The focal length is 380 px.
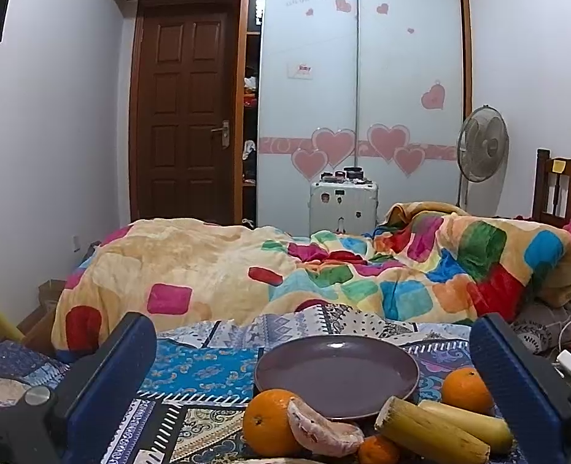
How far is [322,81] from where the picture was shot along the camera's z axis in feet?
7.216

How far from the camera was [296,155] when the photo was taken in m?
2.287

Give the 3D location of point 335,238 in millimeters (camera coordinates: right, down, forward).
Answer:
(177, 23, 1334)

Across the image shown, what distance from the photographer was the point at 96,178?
7.793 ft

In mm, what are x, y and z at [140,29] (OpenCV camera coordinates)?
(-1204, -1603, 2564)

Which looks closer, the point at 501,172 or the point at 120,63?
the point at 501,172

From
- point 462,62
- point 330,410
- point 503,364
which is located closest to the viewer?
point 503,364

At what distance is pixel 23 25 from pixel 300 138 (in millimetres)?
1720

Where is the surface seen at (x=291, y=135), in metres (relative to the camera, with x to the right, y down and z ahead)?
(0.036, -0.588, 2.265)

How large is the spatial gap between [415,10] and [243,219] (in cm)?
181.7

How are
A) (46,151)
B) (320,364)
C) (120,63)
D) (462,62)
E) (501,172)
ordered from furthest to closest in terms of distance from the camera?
(120,63) → (462,62) → (501,172) → (46,151) → (320,364)

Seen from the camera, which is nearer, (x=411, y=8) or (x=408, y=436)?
(x=408, y=436)

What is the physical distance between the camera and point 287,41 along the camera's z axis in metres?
2.137

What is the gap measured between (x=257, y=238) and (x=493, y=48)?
192.9 centimetres

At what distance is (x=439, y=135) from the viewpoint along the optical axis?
2284 millimetres

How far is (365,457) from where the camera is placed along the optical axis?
0.279m

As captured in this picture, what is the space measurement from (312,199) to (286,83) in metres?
0.775

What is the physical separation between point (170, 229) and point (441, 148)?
193.7cm

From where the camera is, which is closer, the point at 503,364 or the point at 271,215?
the point at 503,364

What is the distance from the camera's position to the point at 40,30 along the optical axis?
1393mm

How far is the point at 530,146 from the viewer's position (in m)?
1.674

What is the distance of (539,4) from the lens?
4.492ft

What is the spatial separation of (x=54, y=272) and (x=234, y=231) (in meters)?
1.251
